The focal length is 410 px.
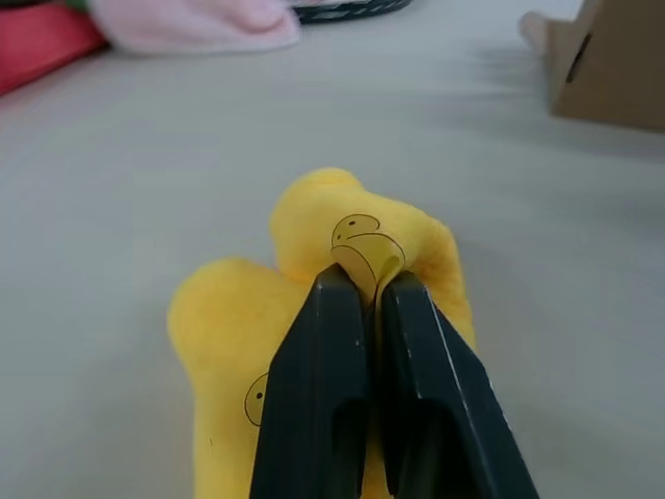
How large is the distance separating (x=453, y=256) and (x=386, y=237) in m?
0.04

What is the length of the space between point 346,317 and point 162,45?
0.45 meters

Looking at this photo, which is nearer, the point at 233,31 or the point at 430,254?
the point at 430,254

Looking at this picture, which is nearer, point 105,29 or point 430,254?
point 430,254

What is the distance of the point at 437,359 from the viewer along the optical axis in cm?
6.3

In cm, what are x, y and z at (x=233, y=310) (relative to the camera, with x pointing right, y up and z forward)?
(-2.7, -1.6, 11.1)

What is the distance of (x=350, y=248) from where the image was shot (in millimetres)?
84

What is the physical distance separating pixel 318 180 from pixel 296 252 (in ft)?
0.10

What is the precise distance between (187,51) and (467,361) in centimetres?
45.0

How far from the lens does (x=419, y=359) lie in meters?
0.06

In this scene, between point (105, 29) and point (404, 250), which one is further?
point (105, 29)

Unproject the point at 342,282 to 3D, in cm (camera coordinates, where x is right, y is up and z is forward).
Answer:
(0.2, -0.6, 7.7)

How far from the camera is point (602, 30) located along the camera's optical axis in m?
0.26

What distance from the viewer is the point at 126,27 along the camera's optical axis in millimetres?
401

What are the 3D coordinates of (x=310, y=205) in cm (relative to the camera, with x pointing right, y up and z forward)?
(-0.6, 1.2, 10.7)

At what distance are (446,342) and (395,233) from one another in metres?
0.03

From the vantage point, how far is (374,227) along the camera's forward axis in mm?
87

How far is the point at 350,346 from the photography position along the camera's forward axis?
0.06m

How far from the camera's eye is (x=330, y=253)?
0.297ft

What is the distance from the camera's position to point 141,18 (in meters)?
0.40
